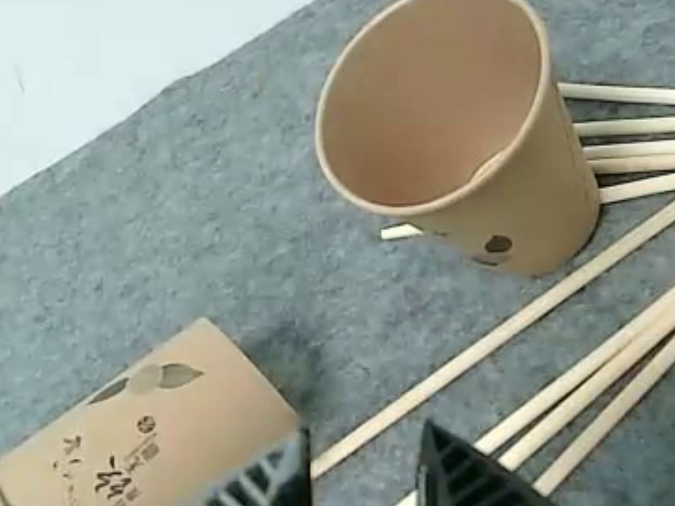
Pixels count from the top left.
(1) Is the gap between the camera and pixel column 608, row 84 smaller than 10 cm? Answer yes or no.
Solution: No
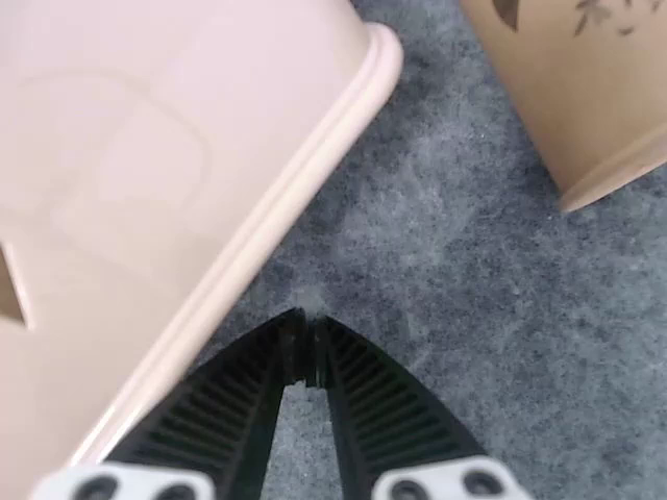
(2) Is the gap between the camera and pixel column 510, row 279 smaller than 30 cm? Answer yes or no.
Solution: Yes
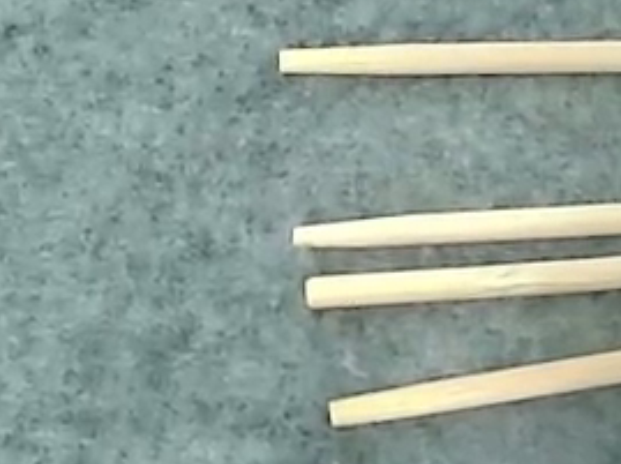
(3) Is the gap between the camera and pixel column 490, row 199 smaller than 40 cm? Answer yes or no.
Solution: Yes
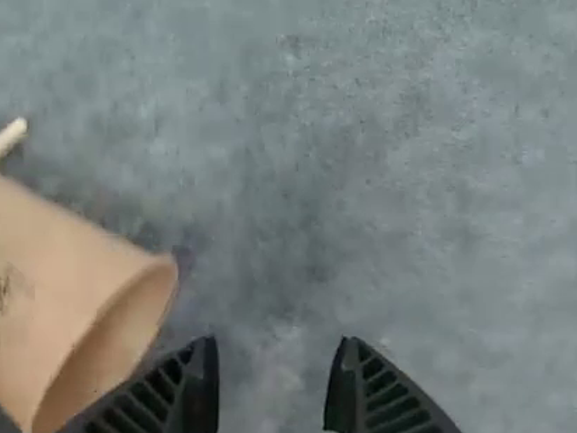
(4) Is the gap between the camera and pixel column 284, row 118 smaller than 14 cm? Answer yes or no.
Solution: No
